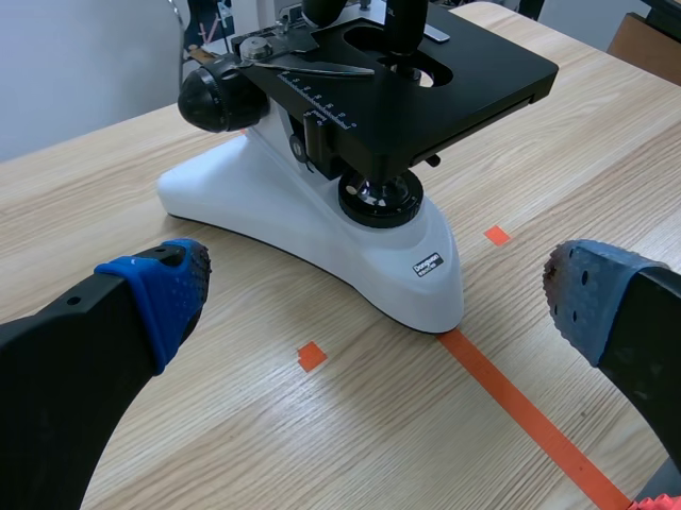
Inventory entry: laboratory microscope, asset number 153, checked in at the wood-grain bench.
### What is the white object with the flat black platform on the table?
It is a microscope.

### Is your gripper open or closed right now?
Open

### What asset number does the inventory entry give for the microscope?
The inventory entry gives asset number 153 for the microscope.

### I'm trying to tell which is farther from the camera, the spot at 655,170 or the spot at 392,417. Format: JSON
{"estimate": "spot at 655,170"}

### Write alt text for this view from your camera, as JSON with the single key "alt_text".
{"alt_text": "A white and black microscope on a light wood-grain table marked with orange tape, seen between two black gripper fingers with blue tips."}

